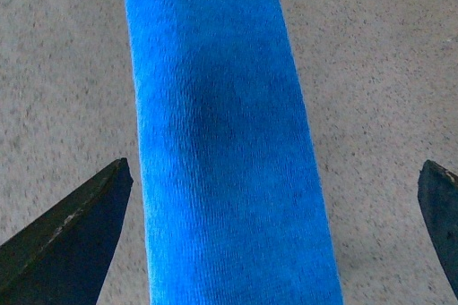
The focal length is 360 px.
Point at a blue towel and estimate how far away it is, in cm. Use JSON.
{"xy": [213, 104], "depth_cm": 19.7}
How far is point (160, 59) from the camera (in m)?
0.197
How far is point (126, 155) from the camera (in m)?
0.329
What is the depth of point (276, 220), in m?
0.197
